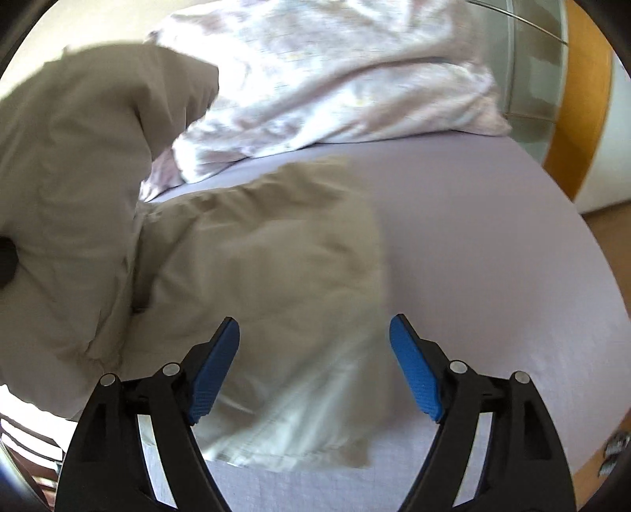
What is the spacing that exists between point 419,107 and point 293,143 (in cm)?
20.6

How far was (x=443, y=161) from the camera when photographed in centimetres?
24.7

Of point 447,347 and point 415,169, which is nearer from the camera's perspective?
point 447,347

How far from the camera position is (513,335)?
0.122 m

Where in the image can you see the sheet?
(493,236)

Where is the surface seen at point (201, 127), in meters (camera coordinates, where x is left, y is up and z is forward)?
(0.188, 0.216, 0.330)

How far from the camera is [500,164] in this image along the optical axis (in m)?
0.225

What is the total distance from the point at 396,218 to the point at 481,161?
16.3 centimetres

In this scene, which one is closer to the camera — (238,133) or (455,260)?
(455,260)

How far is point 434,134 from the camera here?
28.8 cm

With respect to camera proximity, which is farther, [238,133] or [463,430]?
[238,133]

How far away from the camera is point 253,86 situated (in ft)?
0.956

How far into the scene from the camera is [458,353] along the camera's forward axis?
127 millimetres

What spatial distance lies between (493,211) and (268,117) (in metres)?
0.341

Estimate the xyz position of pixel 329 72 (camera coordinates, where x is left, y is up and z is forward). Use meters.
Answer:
(-0.022, 0.270, 0.279)

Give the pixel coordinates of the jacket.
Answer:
(260, 268)

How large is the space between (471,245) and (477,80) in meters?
0.316

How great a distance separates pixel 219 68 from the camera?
27.6 cm

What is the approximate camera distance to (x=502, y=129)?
274mm
